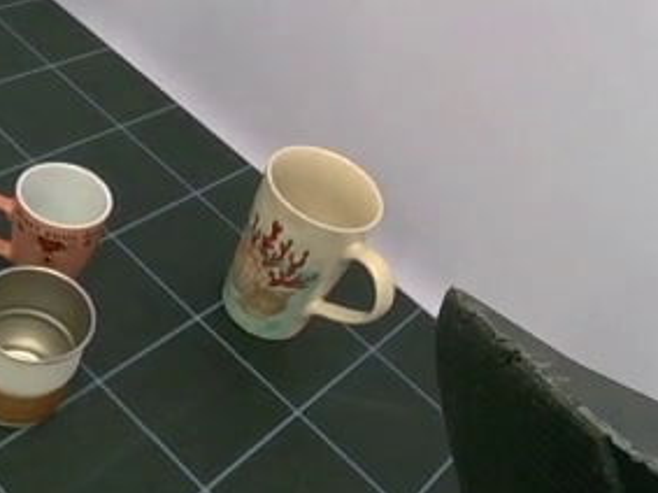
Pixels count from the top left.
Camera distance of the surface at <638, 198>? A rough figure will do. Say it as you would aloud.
Seventy-two centimetres
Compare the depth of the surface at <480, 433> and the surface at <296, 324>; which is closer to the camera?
The surface at <480, 433>
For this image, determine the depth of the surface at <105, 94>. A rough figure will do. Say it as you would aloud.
Eighty-eight centimetres
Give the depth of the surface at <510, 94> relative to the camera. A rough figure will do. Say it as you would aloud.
Seventy-four centimetres
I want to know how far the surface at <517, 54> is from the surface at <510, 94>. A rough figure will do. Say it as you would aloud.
Three centimetres
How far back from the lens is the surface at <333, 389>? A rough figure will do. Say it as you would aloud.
Seventy-four centimetres
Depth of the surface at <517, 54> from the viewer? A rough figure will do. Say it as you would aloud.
Seventy-three centimetres
